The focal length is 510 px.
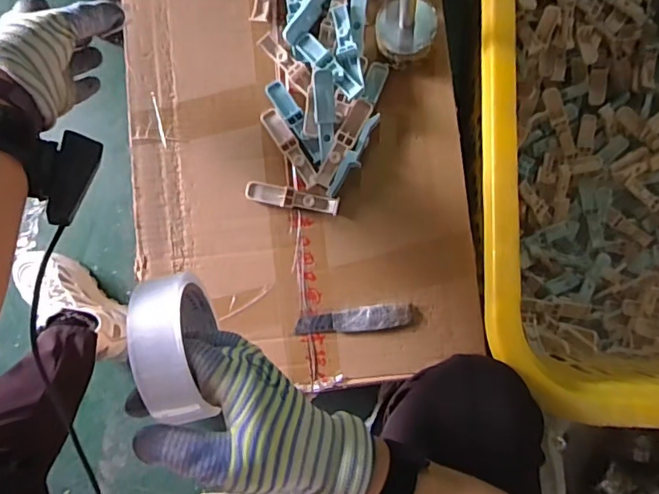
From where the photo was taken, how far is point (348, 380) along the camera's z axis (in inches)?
20.38

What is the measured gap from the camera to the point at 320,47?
52.9 centimetres

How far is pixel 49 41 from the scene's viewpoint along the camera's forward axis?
385 mm

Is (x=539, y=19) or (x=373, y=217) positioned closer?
(x=373, y=217)

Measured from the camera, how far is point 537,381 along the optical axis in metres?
0.444

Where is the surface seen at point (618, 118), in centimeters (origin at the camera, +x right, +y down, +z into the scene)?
(39.1, -17.4, 68.3)

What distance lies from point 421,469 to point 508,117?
0.325 metres

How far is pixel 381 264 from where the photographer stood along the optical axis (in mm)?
524

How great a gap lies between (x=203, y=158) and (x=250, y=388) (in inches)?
12.57

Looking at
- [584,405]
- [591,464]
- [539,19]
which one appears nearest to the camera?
[584,405]

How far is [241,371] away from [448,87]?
1.230 ft

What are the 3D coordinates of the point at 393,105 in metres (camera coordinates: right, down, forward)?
(0.069, -0.151, 0.540)

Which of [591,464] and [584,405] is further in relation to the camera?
[591,464]

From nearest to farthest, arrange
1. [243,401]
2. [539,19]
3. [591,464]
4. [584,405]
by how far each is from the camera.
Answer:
[243,401], [584,405], [539,19], [591,464]

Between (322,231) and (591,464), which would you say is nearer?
(322,231)

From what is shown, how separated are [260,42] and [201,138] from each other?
0.402 ft

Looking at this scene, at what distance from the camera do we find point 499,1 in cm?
48.0

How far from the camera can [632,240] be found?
2.305 ft

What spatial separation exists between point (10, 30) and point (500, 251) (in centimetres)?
43.2

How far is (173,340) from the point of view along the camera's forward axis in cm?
30.6

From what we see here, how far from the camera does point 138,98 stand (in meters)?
0.561

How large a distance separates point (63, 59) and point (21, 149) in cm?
8.7

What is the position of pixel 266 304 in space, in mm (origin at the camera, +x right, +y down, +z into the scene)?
(-66, 61, 535)
